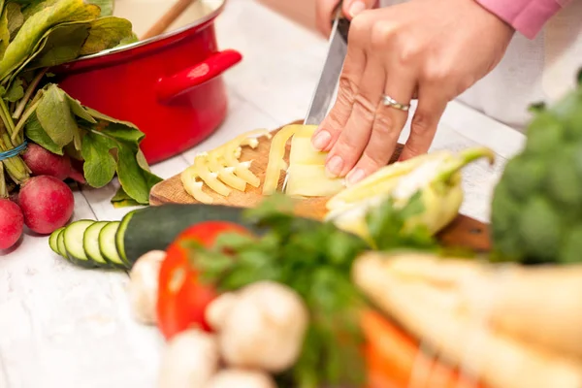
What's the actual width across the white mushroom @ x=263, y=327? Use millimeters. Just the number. 48
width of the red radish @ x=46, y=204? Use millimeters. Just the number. 43
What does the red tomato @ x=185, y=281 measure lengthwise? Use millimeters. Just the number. 73
